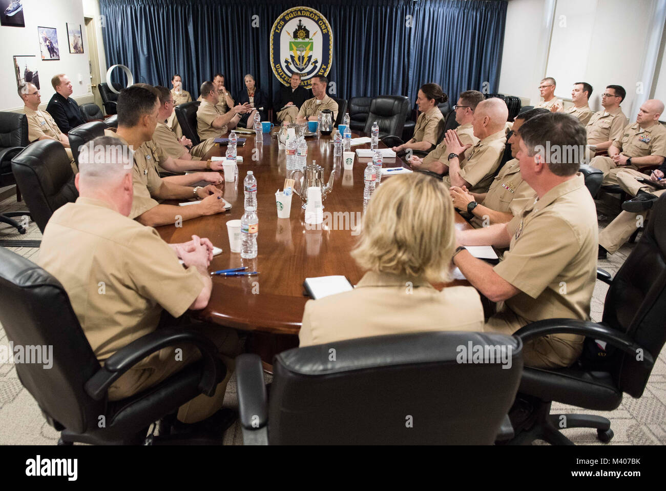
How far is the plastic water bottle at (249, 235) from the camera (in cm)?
180.7
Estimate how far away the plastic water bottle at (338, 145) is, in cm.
393.9
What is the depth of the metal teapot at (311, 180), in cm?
250.8
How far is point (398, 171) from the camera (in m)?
3.316
